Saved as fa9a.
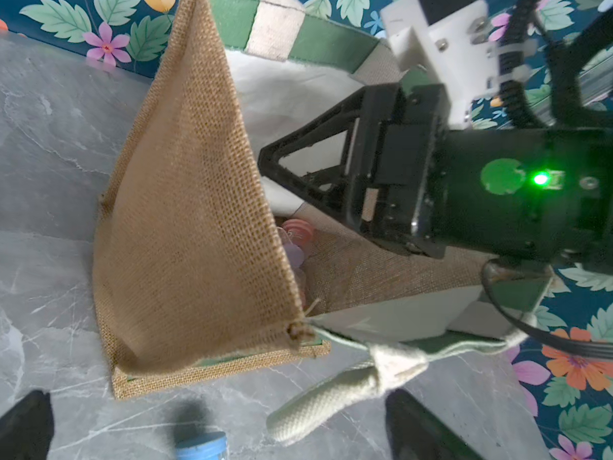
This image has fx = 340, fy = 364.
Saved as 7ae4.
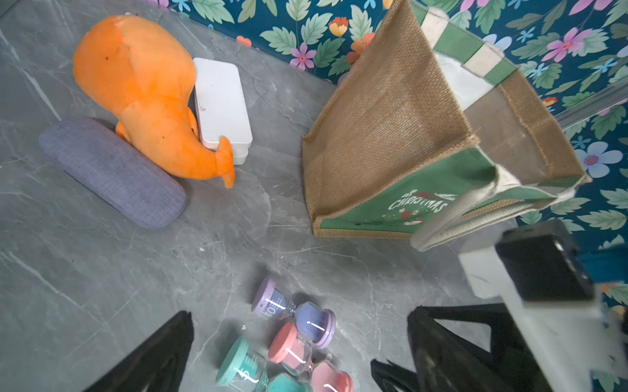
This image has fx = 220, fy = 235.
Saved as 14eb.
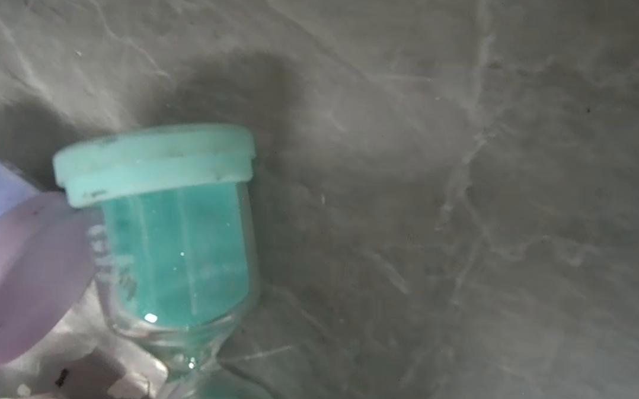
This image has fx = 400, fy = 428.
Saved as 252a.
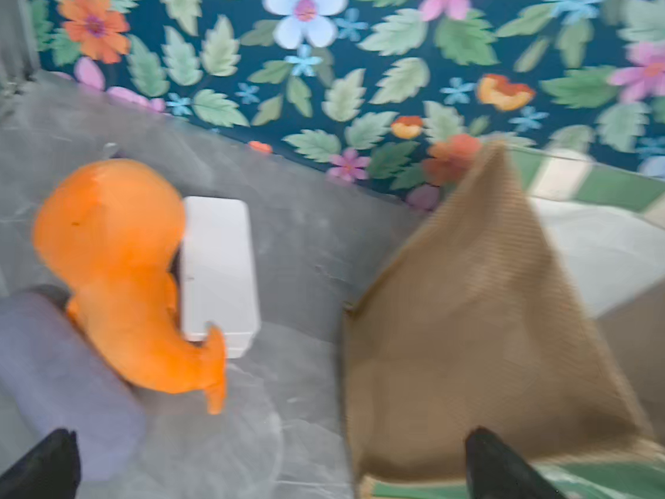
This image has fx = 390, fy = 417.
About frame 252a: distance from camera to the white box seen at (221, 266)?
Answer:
~35.5 centimeters.
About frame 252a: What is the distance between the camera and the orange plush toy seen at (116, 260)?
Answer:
~29.4 centimeters.
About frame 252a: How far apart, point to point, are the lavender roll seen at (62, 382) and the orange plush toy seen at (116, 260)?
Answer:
~9.1 centimeters.
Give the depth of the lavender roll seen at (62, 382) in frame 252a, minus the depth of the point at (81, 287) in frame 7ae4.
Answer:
4.6 centimeters.
